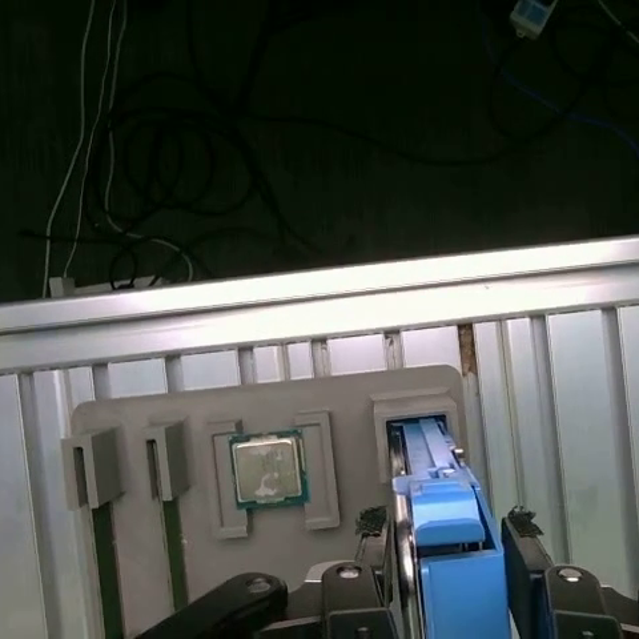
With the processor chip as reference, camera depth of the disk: closer.
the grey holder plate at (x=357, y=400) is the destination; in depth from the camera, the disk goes farther
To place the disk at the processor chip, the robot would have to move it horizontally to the left in the image.
